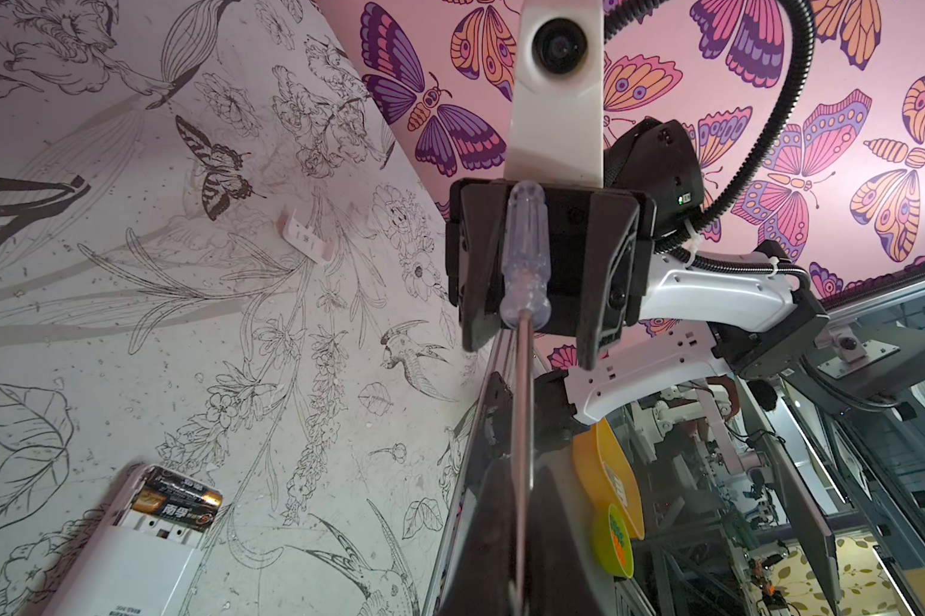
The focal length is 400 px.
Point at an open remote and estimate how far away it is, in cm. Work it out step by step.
Location: (121, 563)
Opposite edges: (91, 535), (178, 589)
Span in the image = √((178 − 91)² + (589 − 535)²) = 102 px
Physical span ≈ 5.2 cm
Distance = focal length × physical span ÷ span in the image = 400 × 5.2 ÷ 102 = 20.4 cm
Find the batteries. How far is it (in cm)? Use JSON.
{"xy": [177, 502], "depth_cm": 24.1}
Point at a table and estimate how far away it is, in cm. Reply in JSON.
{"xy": [153, 313], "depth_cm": 27.9}
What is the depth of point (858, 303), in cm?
76.6
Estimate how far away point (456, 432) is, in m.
0.541
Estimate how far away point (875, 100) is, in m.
0.642
